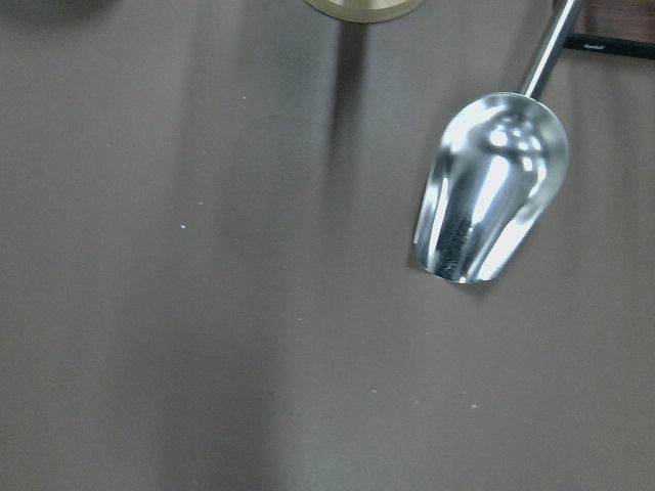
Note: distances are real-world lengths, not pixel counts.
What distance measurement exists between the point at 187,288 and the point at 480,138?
25.8 cm

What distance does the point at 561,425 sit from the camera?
1.219 feet

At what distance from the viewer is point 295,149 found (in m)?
0.392

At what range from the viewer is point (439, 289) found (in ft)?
1.252

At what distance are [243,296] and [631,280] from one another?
0.319 m

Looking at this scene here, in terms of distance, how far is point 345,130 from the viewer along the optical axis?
0.396 metres

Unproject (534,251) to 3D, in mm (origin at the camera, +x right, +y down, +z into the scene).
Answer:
(170, 6, 390)

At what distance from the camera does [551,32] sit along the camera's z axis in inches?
15.55

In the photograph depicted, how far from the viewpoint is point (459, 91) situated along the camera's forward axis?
1.331 ft

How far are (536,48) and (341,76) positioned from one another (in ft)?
0.559

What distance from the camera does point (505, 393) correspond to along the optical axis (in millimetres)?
373

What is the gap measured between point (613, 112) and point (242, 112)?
320mm

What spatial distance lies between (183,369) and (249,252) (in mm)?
103

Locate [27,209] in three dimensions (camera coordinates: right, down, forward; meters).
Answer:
(-0.239, -0.028, 0.375)

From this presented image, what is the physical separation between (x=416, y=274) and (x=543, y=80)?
0.643 feet

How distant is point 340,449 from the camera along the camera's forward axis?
0.361m

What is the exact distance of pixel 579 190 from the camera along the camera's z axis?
1.309ft

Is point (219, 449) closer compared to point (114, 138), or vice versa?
point (219, 449)

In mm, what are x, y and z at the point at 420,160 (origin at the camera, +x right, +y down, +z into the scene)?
(76, -70, 396)
